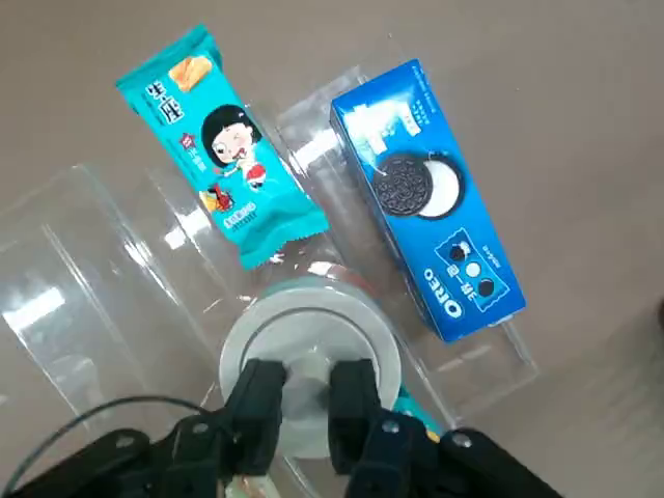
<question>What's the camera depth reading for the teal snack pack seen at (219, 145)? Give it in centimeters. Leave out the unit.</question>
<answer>20.6</answer>
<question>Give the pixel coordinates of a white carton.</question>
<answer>no white carton visible</answer>
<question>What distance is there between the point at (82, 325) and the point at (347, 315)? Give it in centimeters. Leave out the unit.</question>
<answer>28.3</answer>
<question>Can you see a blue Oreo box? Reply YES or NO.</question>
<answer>YES</answer>
